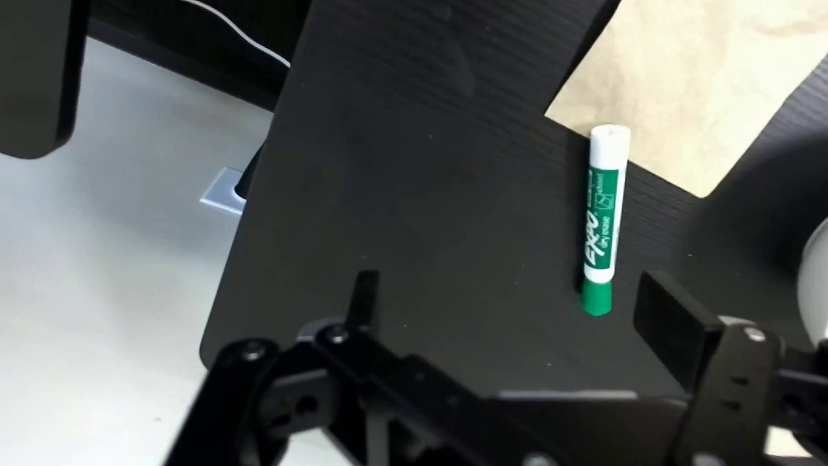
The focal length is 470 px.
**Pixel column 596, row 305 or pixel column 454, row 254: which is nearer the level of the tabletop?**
Pixel column 454, row 254 is lower.

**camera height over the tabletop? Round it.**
The camera is at 24 cm.

